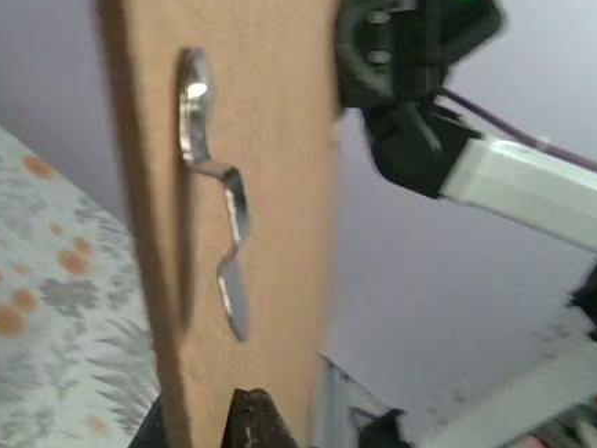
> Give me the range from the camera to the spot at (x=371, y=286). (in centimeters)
89.5 cm
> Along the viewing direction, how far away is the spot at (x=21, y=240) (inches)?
24.7 in
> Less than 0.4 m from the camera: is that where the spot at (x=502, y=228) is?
No
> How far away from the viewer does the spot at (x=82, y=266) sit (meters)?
0.674 m
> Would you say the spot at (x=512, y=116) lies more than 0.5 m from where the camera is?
Yes
